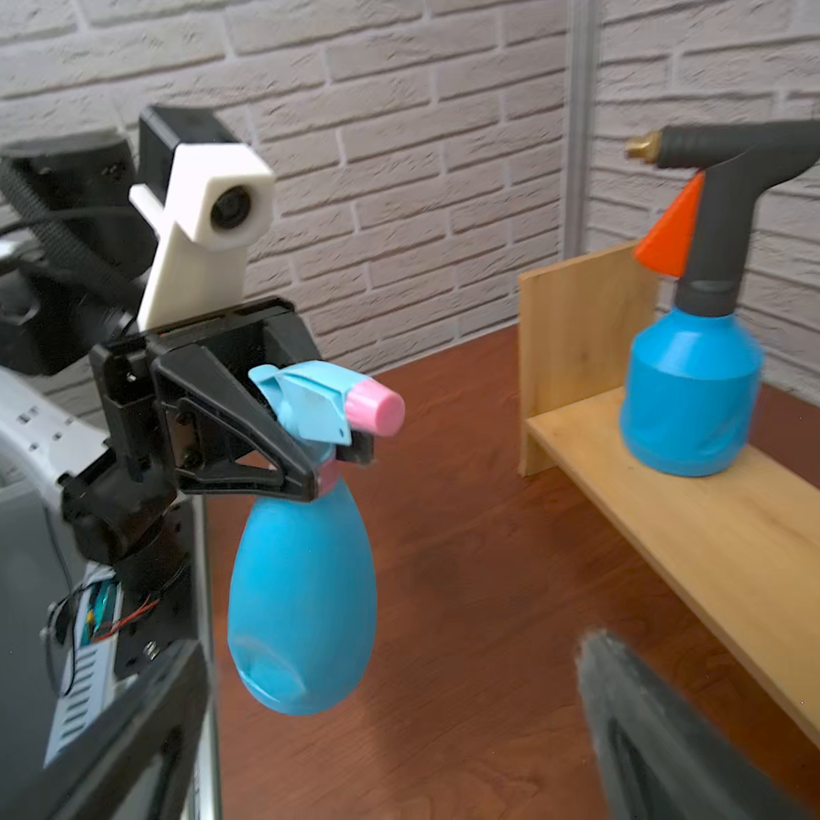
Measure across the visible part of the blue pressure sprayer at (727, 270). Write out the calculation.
Actual size ≈ 24.2 cm
Opposite edges: (723, 469), (731, 125)
Size in pixels = √((731 - 723)² + (469 - 125)²) = 344 px
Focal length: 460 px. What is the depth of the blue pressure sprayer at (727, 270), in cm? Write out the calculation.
Depth = focal length · actual size / size in pixels = 460 · 24.2 / 344 = 32.4 cm
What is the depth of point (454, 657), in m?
0.382
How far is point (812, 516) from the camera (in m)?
0.349
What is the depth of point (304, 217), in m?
0.694
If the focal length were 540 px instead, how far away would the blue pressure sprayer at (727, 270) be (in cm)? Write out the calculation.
Depth = focal length · actual size / size in pixels = 540 · 24.2 / 344 = 38.0 cm
